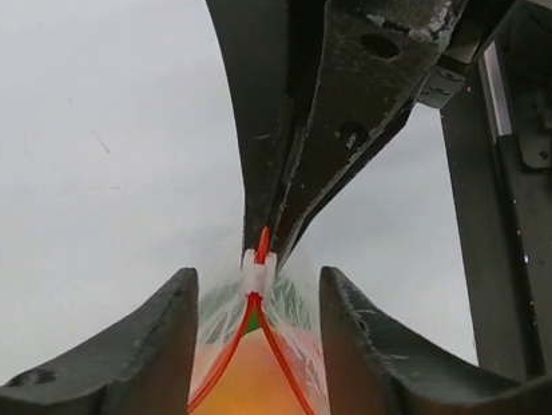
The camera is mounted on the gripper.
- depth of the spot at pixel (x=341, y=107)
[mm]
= 124
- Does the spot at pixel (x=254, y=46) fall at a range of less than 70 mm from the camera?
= no
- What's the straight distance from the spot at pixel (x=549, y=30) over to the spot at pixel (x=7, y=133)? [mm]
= 485
